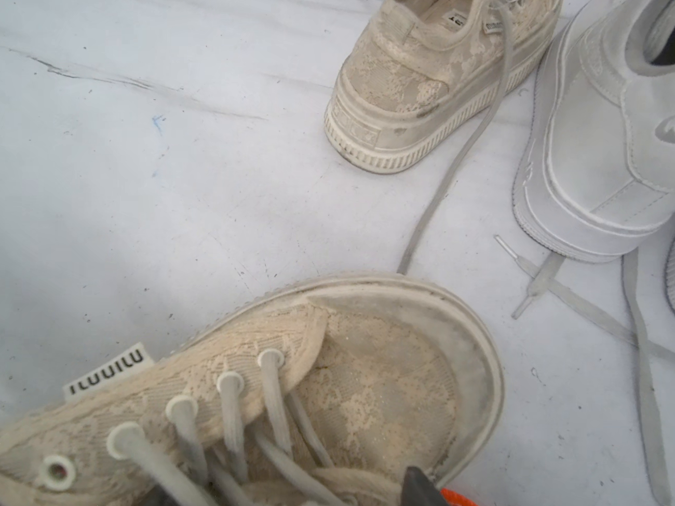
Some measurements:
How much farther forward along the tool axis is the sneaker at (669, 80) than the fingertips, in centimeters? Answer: 11.6
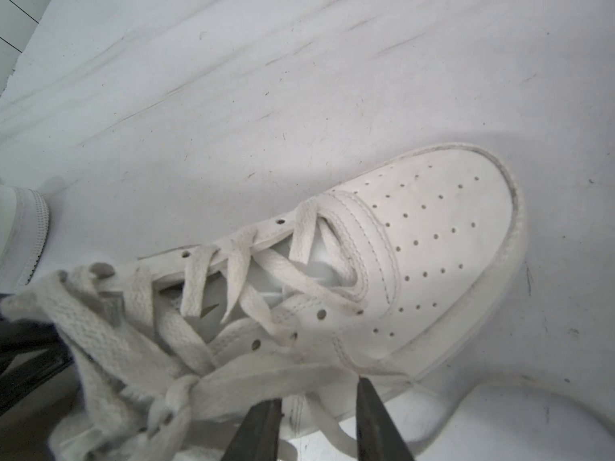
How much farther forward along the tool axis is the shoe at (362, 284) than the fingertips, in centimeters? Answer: 2.8
